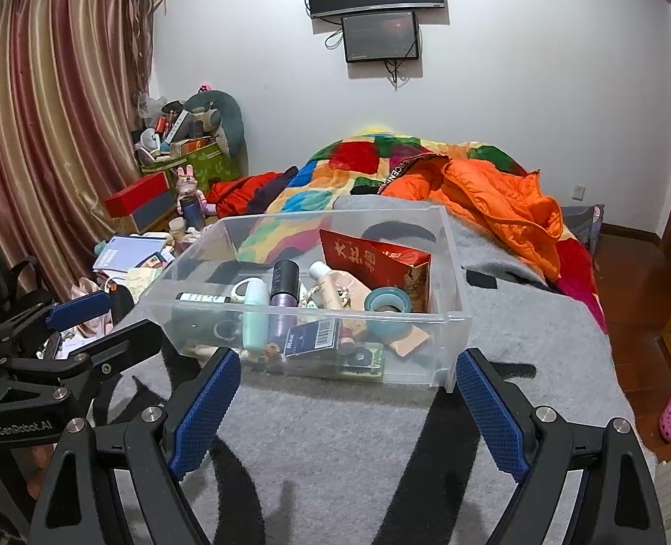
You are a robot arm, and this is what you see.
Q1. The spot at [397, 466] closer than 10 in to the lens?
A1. yes

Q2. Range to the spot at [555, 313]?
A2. 238 mm

